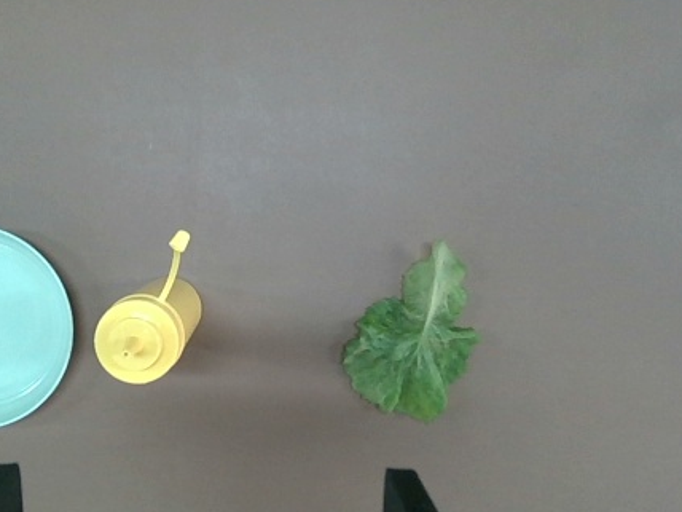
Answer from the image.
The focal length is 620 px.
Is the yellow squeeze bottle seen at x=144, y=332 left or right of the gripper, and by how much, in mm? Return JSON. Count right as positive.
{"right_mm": -60}
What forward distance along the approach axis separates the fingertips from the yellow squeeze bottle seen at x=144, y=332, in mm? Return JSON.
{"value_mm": 268}
